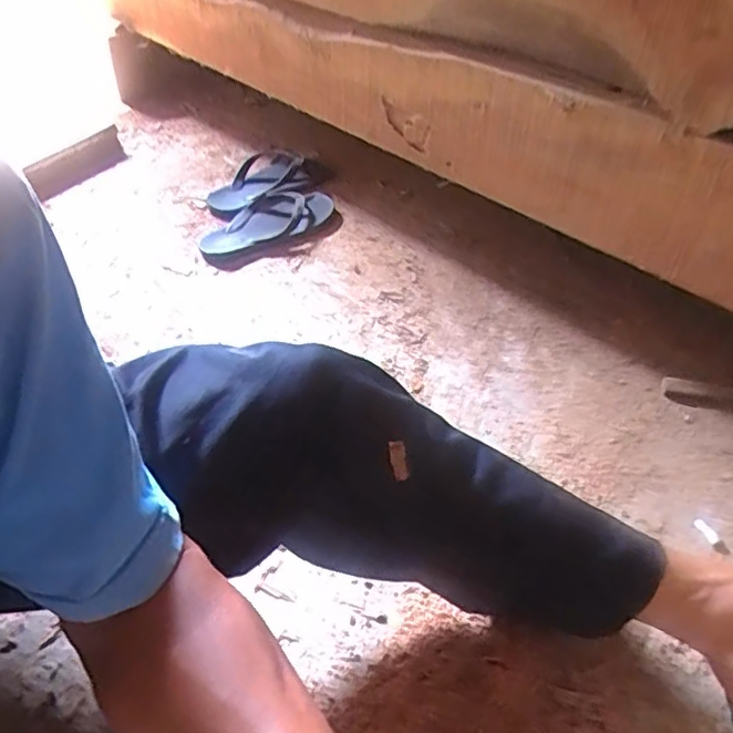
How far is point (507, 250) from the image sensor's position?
1.096m

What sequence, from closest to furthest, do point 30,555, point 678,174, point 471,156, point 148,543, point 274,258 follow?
point 30,555, point 148,543, point 678,174, point 471,156, point 274,258

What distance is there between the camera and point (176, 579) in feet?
1.065

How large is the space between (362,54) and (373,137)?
122mm

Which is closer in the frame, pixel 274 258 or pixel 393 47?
pixel 393 47

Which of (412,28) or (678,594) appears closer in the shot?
(678,594)

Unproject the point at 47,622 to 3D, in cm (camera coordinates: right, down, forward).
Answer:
(-29.7, 23.8, 59.3)

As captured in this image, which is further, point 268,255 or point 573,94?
point 268,255

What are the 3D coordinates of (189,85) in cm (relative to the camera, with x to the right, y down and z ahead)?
(-41.2, -65.5, 148.9)

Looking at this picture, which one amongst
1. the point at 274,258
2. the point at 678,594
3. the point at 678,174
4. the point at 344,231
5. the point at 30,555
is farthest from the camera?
the point at 344,231

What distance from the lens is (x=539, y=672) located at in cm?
55.6

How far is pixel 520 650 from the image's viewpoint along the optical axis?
22.47 inches

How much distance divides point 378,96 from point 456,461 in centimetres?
69.9

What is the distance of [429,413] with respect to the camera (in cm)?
51.3

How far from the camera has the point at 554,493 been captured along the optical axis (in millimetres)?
522

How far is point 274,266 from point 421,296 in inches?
9.65

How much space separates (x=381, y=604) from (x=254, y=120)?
47.22 inches

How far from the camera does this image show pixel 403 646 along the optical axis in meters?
0.581

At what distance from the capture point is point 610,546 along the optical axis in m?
0.491

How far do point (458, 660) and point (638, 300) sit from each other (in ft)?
1.938

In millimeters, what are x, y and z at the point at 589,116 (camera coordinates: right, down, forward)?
(255, -286, 731)

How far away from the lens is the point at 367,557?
506 millimetres

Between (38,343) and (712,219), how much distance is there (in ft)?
2.223
